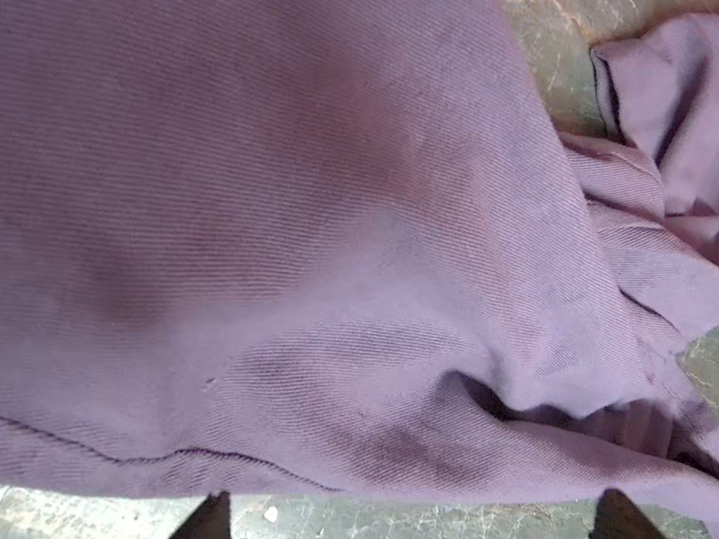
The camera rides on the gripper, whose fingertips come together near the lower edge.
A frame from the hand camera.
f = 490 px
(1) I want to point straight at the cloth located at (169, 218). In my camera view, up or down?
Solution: up
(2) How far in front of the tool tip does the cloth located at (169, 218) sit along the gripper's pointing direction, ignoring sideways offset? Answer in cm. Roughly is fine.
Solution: 7
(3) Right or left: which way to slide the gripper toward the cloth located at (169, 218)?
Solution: left
